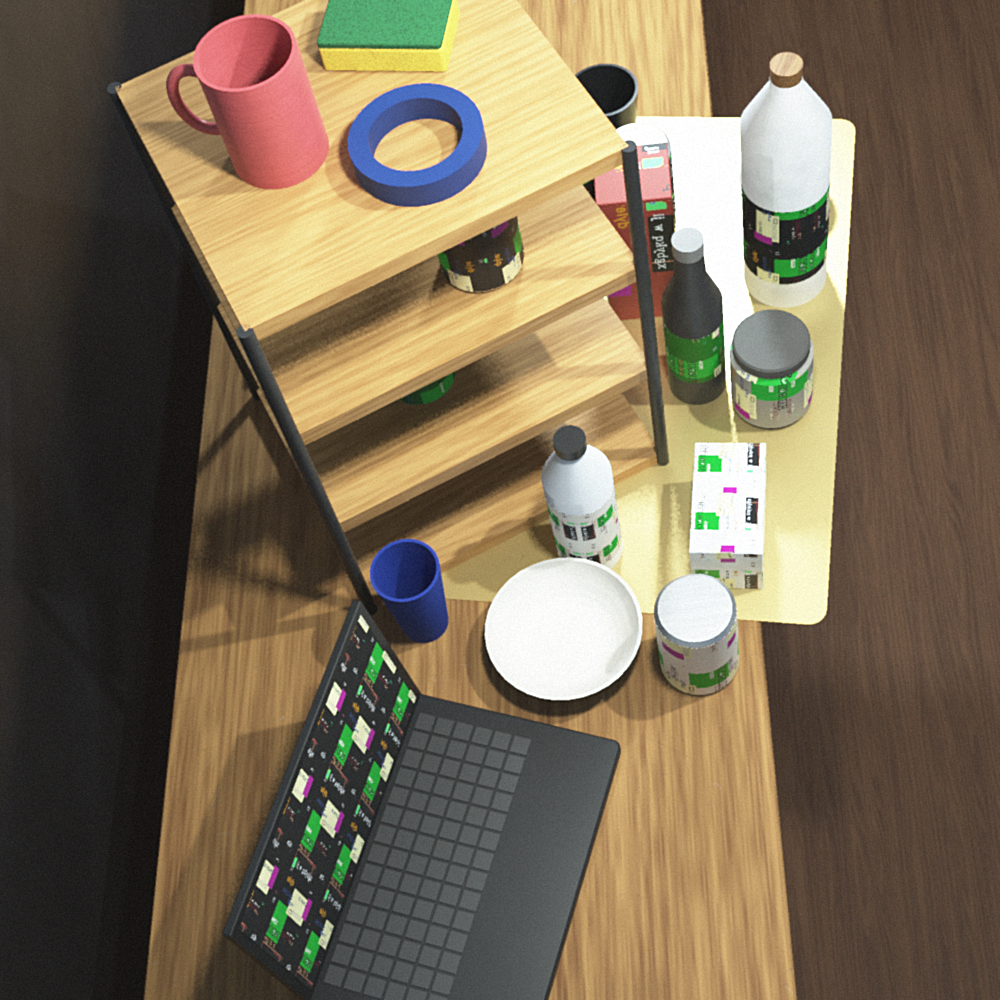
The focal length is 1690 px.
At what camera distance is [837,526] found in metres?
2.481

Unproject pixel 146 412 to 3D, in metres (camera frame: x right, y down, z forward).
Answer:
(-0.403, -0.100, 1.922)

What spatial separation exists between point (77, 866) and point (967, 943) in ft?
3.792

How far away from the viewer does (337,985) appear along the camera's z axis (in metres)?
1.473

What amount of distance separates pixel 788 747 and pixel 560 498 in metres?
0.914

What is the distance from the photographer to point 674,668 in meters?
1.542

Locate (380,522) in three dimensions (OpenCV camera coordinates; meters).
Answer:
(-0.121, 0.023, 1.703)

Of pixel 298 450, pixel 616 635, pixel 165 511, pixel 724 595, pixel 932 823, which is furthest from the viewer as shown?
pixel 932 823

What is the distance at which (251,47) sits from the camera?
4.322 feet

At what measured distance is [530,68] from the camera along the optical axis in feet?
4.508

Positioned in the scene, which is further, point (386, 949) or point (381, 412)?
point (381, 412)

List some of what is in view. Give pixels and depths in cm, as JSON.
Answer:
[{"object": "jar", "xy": [771, 368], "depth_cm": 162.9}, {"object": "bowl", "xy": [563, 628], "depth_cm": 162.8}]

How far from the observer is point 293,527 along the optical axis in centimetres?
173.6

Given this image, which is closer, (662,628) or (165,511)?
(662,628)

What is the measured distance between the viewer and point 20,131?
1.614 meters

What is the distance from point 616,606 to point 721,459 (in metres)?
0.174

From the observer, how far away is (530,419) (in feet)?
5.118

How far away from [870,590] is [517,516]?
906 millimetres
